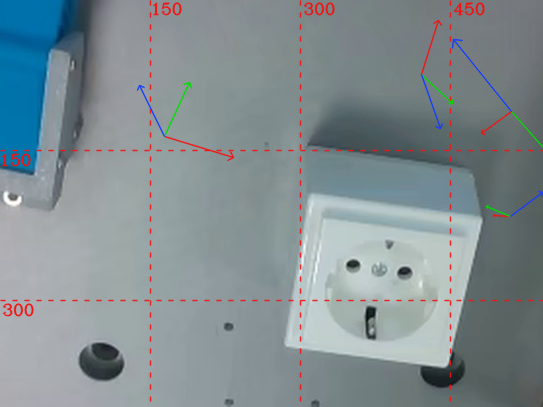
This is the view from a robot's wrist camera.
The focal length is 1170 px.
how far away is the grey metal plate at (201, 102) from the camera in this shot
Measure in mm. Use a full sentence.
From where the picture was taken, the grey metal plate at (201, 102) is about 435 mm away.
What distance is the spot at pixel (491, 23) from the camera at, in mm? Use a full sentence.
Relative to the camera, the spot at pixel (491, 23) sits at a depth of 421 mm.
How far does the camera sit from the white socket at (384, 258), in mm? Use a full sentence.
The white socket at (384, 258) has a depth from the camera of 420 mm.
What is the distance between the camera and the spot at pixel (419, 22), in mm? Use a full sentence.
Relative to the camera, the spot at pixel (419, 22) sits at a depth of 421 mm.
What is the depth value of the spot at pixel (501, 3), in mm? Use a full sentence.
From the look of it, the spot at pixel (501, 3) is 418 mm from the camera.
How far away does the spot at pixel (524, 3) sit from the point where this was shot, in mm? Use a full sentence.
From where the picture was taken, the spot at pixel (524, 3) is about 418 mm away.
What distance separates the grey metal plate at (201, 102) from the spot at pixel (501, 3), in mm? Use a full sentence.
The 3D distance between the grey metal plate at (201, 102) and the spot at pixel (501, 3) comes to 114 mm.
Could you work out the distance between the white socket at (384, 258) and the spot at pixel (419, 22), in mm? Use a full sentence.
The spot at pixel (419, 22) lies at a distance from the white socket at (384, 258) of about 85 mm.
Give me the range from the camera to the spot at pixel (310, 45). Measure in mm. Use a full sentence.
Seen from the camera, the spot at pixel (310, 45) lies at a depth of 426 mm.
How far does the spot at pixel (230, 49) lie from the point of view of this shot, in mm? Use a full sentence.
From where the picture was taken, the spot at pixel (230, 49) is about 427 mm away.
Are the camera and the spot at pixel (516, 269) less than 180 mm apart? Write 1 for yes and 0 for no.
0
